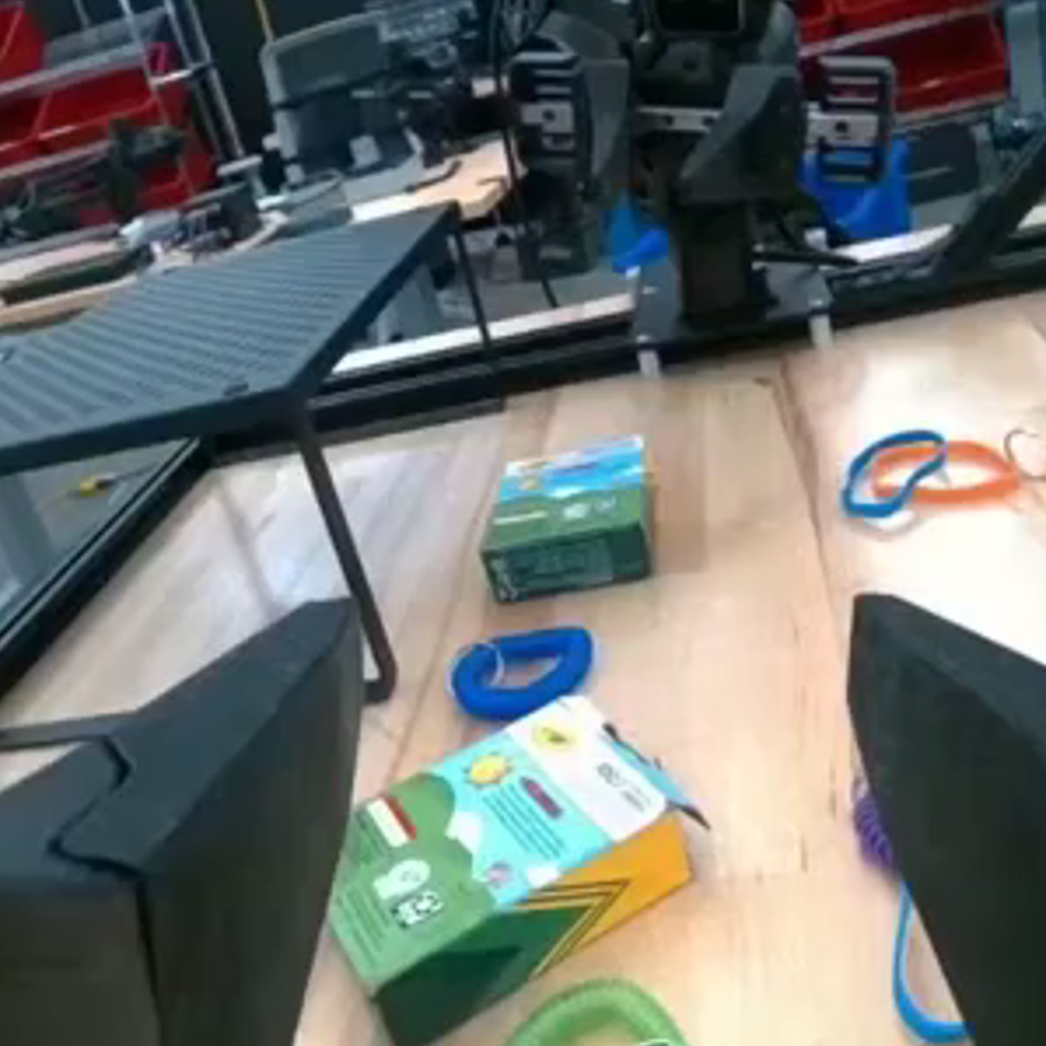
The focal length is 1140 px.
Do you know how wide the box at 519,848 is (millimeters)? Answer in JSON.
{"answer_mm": 100}
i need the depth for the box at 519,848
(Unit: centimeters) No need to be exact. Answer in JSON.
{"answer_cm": 32}
